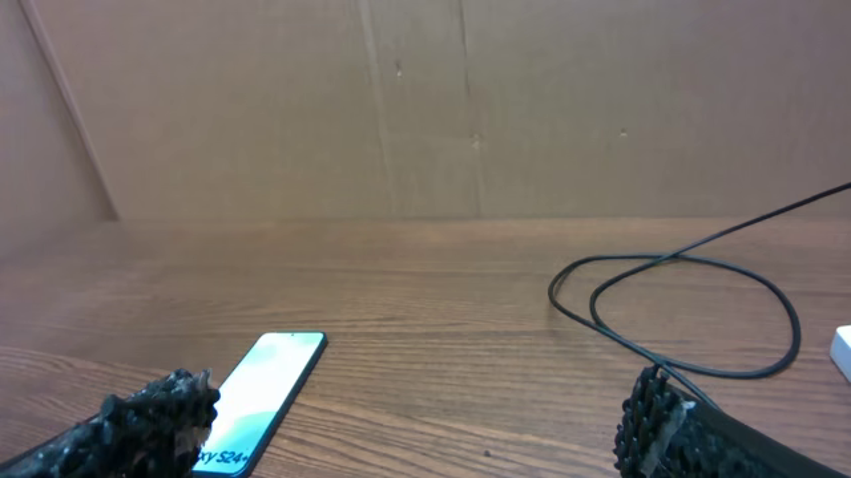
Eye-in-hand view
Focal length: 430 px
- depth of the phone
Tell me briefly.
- Estimated at 38 cm.
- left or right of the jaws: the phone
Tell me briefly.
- My answer: left.
